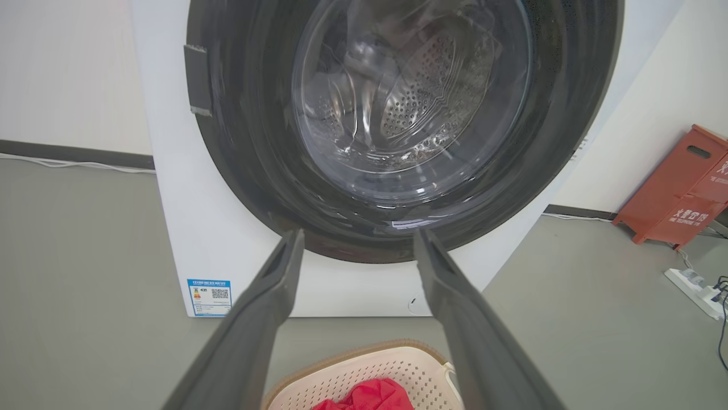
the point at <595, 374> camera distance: 0.575 m
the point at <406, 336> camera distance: 0.569 m
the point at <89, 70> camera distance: 0.742 m
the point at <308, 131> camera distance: 0.329 m
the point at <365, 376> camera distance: 0.434 m
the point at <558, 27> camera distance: 0.283 m
